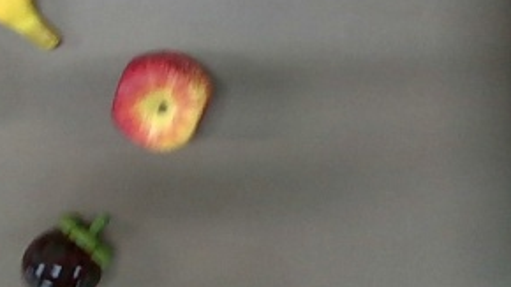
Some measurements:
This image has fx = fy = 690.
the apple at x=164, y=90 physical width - 60 mm
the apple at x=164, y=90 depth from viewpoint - 466 mm
